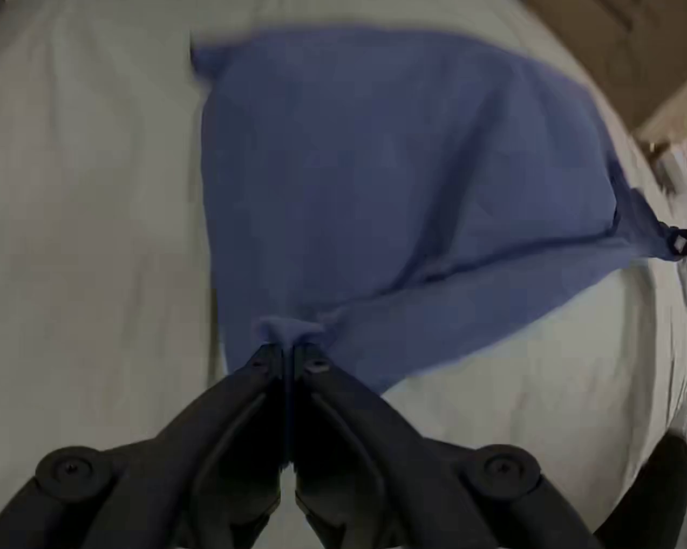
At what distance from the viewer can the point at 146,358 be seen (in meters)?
0.150

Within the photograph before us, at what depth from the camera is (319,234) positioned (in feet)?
0.620

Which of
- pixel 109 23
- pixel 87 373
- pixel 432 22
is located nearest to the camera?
pixel 87 373

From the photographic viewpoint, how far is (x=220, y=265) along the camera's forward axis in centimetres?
17.4

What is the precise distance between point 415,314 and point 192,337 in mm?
138

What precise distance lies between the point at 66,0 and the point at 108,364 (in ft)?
1.824

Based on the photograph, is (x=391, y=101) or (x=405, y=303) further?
(x=391, y=101)

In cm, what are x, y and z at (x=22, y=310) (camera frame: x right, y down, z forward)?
(-20.7, 3.7, 12.6)

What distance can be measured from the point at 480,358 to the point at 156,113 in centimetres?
31.3

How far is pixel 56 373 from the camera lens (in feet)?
0.418

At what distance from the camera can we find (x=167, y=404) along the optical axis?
5.79 inches

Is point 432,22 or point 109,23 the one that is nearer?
point 109,23

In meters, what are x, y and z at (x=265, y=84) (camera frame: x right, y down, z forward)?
(-0.059, -0.153, 0.209)

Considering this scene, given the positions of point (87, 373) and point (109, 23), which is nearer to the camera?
point (87, 373)

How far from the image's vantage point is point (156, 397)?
0.479 feet

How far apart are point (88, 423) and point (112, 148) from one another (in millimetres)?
199

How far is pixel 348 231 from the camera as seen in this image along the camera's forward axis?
0.196m

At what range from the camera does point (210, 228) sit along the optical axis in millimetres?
179

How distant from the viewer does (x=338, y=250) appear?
7.53 inches

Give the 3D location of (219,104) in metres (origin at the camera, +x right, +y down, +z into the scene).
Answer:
(-0.093, -0.131, 0.198)

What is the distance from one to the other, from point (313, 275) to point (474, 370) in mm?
134

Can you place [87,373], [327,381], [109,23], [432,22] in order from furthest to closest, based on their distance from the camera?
[432,22] > [109,23] > [87,373] > [327,381]

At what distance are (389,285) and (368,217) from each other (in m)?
0.047
